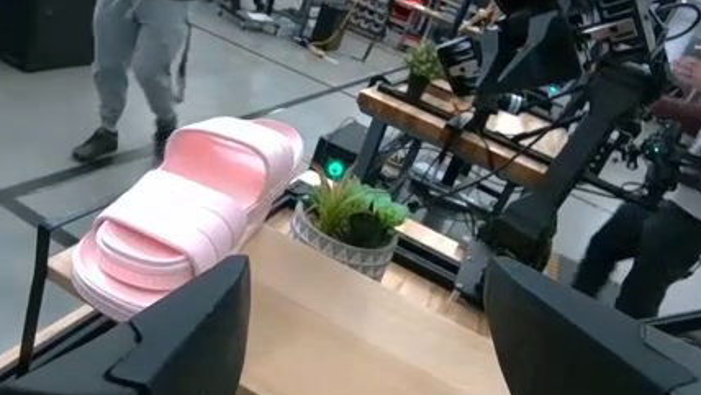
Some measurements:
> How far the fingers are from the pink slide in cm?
approximately 31.3 centimeters
